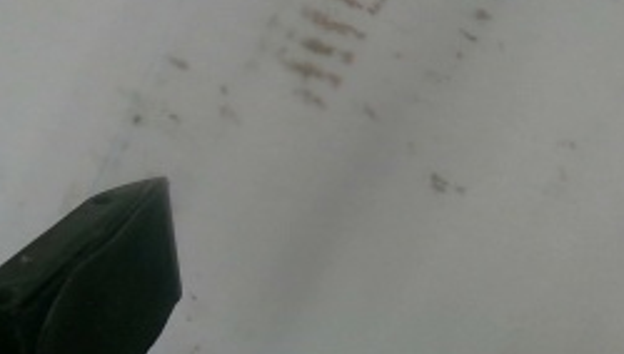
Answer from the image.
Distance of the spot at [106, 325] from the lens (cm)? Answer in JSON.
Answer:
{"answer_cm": 7.7}
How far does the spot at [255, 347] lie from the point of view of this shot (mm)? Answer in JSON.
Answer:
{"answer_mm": 260}
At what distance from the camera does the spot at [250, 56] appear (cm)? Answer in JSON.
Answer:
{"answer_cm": 23.8}
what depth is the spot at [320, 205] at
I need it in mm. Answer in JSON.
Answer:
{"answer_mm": 245}
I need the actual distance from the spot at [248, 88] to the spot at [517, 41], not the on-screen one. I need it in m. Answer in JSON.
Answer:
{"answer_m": 0.118}
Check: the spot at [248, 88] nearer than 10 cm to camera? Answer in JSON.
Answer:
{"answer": false}
